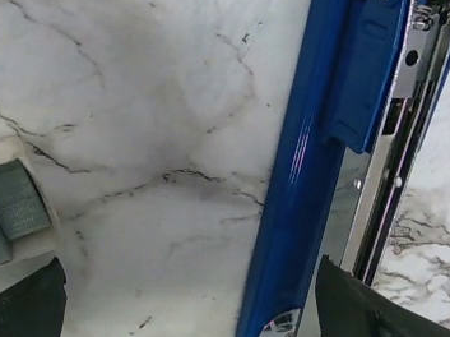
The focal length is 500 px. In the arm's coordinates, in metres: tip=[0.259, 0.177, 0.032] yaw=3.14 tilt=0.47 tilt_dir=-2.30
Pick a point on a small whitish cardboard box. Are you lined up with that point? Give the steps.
Small whitish cardboard box: pixel (35, 249)
Where the gripper would land: (173, 243)
Error right in the image ≈ -0.042 m
Error up in the image ≈ 0.011 m
Image right, in the arm's axes = (cos(yaw), sin(yaw)) = (cos(3.14), sin(3.14)) = (-1.000, 0.002)
Image up, in the arm's axes = (-sin(yaw), cos(yaw)) = (-0.002, -1.000)
Move = error right × image right + error up × image up = -0.042 × (-1.000, 0.002) + 0.011 × (-0.002, -1.000) = (0.042, -0.011) m
New position = tip + move = (0.259, 0.177) + (0.042, -0.011) = (0.301, 0.166) m
Distance to move = √(0.042² + (-0.011)²) = 0.043 m
Lined up (within 0.02 m)? 0.043 ≥ 0.02, so no
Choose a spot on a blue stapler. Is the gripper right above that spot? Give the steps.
Blue stapler: pixel (389, 3)
Where the gripper would land: (173, 243)
Error right in the image ≈ 0.049 m
Error up in the image ≈ 0.074 m
Image right, in the arm's axes = (cos(yaw), sin(yaw)) = (cos(3.14), sin(3.14)) = (-1.000, 0.002)
Image up, in the arm's axes = (-sin(yaw), cos(yaw)) = (-0.002, -1.000)
Move = error right × image right + error up × image up = 0.049 × (-1.000, 0.002) + 0.074 × (-0.002, -1.000) = (-0.049, -0.074) m
New position = tip + move = (0.259, 0.177) + (-0.049, -0.074) = (0.210, 0.103) m
Distance to move = √((-0.049)² + (-0.074)²) = 0.089 m
Lined up (within 0.02 m)? 0.089 ≥ 0.02, so no
